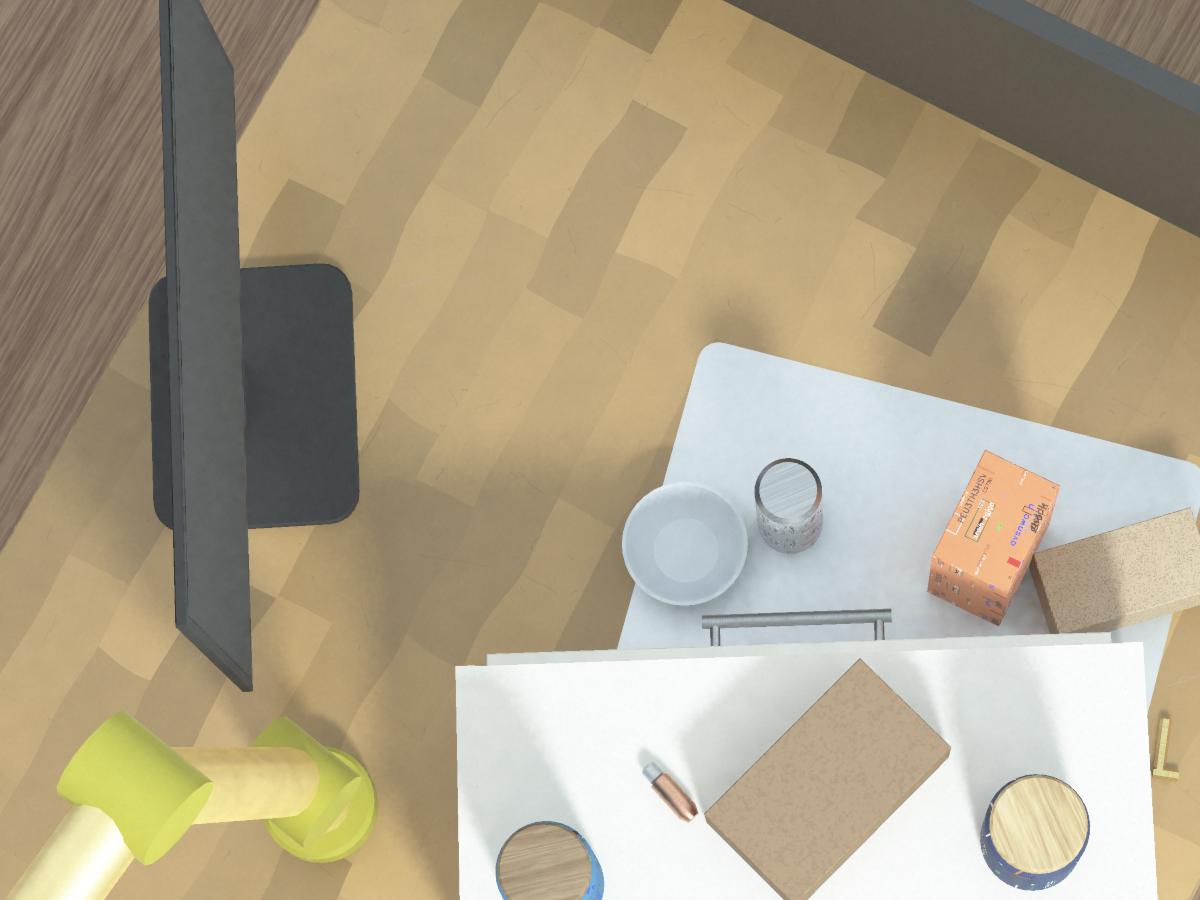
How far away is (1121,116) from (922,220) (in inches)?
10.08

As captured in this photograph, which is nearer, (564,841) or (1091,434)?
(564,841)

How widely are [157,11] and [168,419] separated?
116.3 cm

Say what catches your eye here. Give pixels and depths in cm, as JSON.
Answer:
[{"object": "jar", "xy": [1034, 832], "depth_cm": 277.3}, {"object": "bowl", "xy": [684, 543], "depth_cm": 311.8}]

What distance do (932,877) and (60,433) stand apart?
5.028 ft

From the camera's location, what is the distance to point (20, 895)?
8.159 feet

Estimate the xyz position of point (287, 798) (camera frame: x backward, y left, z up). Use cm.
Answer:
(-281.4, 23.0, -25.6)

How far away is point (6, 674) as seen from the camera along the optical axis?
3134mm

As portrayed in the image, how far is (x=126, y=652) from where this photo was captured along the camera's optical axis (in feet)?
10.274

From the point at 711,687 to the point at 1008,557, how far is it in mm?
249

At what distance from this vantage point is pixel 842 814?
9.312 ft

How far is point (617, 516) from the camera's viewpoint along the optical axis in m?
3.130

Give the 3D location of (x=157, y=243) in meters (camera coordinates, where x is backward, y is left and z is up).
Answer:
(-4.165, 0.481, 0.225)

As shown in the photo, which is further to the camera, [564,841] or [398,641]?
[398,641]

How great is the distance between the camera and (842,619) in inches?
118.55

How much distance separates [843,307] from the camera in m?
3.155

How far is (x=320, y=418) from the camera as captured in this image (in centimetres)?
315.2
